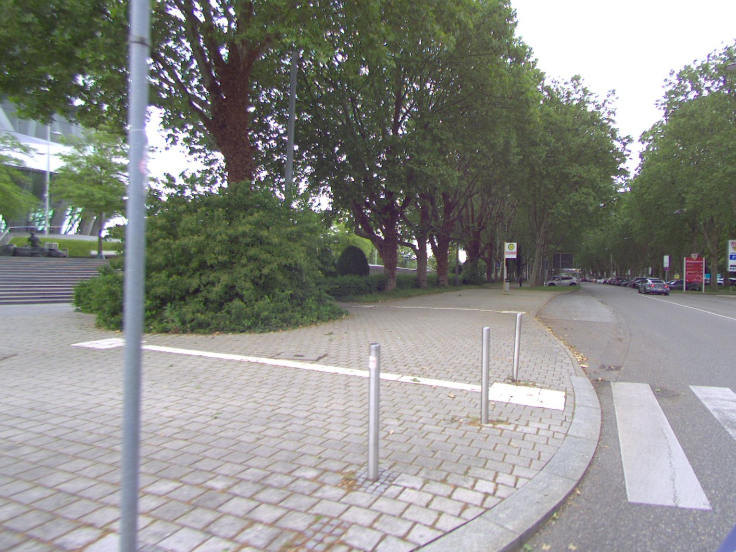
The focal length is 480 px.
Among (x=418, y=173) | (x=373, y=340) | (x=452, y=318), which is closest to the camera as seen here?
(x=373, y=340)

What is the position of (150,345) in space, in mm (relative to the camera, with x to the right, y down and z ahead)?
(-3787, 1172, 8505)

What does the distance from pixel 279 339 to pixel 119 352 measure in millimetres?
2793

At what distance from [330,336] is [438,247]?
3201 centimetres

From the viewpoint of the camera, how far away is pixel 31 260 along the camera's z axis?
91.1 ft

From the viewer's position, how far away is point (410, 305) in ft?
64.5

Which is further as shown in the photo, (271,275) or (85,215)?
(85,215)

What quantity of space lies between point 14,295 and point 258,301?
48.5 feet

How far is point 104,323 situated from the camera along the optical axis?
422 inches

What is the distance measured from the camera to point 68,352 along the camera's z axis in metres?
7.79

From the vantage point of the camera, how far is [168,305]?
11.1 metres

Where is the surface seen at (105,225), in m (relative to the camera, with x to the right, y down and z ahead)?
(-6.16, -1.16, 11.46)

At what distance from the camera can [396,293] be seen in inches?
1045

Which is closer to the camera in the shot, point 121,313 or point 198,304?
point 121,313

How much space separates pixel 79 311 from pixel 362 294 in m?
13.8

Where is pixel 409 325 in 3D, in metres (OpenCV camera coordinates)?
(1.02, 1.16, 11.60)

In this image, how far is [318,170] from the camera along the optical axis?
75.1 feet

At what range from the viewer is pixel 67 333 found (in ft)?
32.0

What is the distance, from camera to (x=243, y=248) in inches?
451

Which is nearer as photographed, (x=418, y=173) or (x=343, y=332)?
(x=343, y=332)

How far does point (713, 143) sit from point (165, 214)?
142ft

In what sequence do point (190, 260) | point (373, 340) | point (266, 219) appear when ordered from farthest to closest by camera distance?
1. point (266, 219)
2. point (190, 260)
3. point (373, 340)

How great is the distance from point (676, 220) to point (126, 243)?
6302 cm
